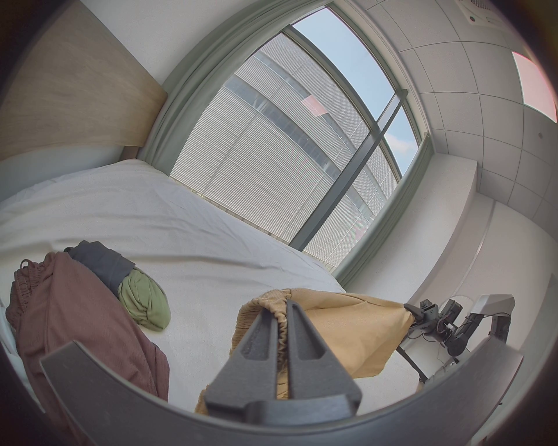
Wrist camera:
<question>Taking depth into account, what's the distance between the surface at (345, 204) and the surface at (346, 268)?
A. 1.54 m
B. 0.81 m</question>
<answer>B</answer>
<question>Q: distance between the surface at (235, 208) and the surface at (324, 287)?
A. 1.74 m
B. 3.14 m
C. 0.97 m
D. 0.54 m</question>
<answer>C</answer>
<question>What's the z-distance of the surface at (324, 287) from the camera?
A. 0.41 m
B. 0.26 m
C. 1.01 m
D. 0.65 m</question>
<answer>C</answer>
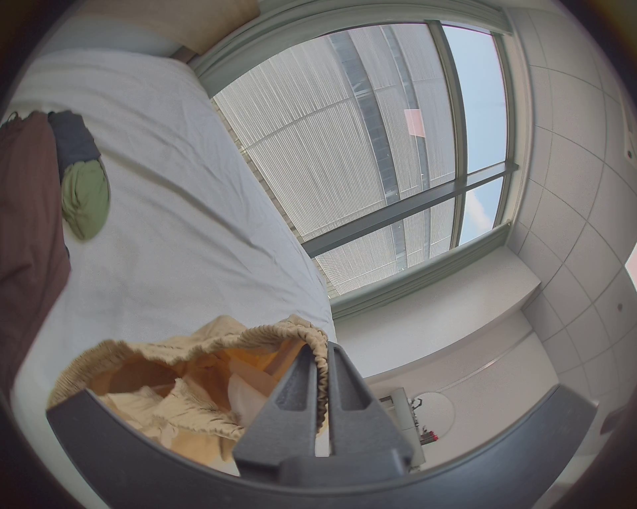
<question>Taking depth into account, what's the distance between the surface at (244, 260) and the surface at (364, 360)?
A. 0.81 m
B. 1.76 m</question>
<answer>B</answer>
<question>Q: distance between the surface at (364, 151) and the surface at (406, 255)?
A. 1.13 m
B. 5.23 m
C. 2.43 m
D. 0.52 m</question>
<answer>A</answer>
<question>What's the z-distance of the surface at (406, 255) from the camera?
A. 3.56 m
B. 1.68 m
C. 2.45 m</question>
<answer>B</answer>
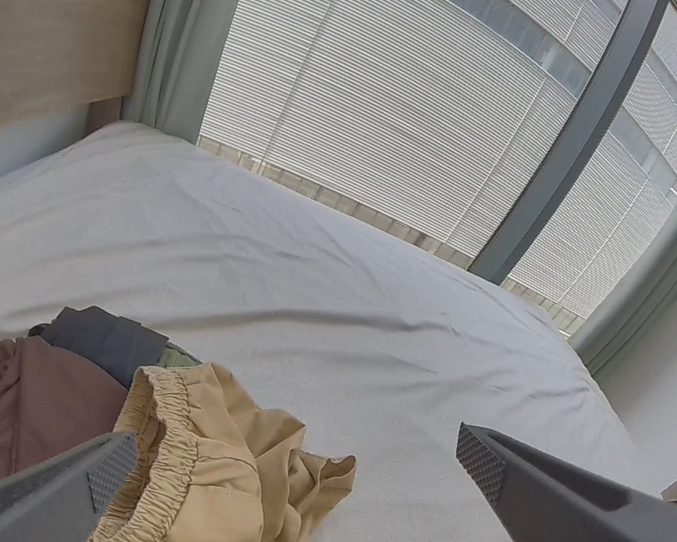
<question>Taking depth into account, what's the distance between the surface at (376, 185) and the surface at (485, 299)?
A. 0.36 m
B. 1.00 m
C. 0.60 m
D. 0.21 m</question>
<answer>C</answer>
<question>Q: distance between the surface at (252, 269) and the surface at (440, 100)?
A. 1.63 m
B. 0.99 m</question>
<answer>B</answer>
<question>What's the z-distance of the surface at (468, 209) from the camera?
A. 2.48 m
B. 0.84 m
C. 1.44 m
D. 0.49 m</question>
<answer>C</answer>
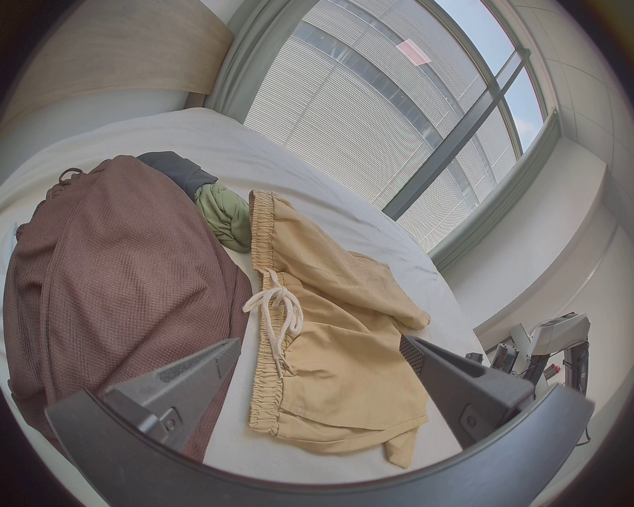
<question>Taking depth into account, what's the distance between the surface at (320, 319) and the surface at (320, 266)?
A. 0.07 m
B. 0.05 m
C. 0.03 m</question>
<answer>A</answer>
<question>Q: distance between the surface at (444, 308) and the surface at (272, 203)?
A. 0.47 m
B. 0.27 m
C. 0.82 m</question>
<answer>C</answer>
<question>What's the z-distance of the surface at (444, 308) from the camera?
A. 0.64 m
B. 0.37 m</question>
<answer>A</answer>
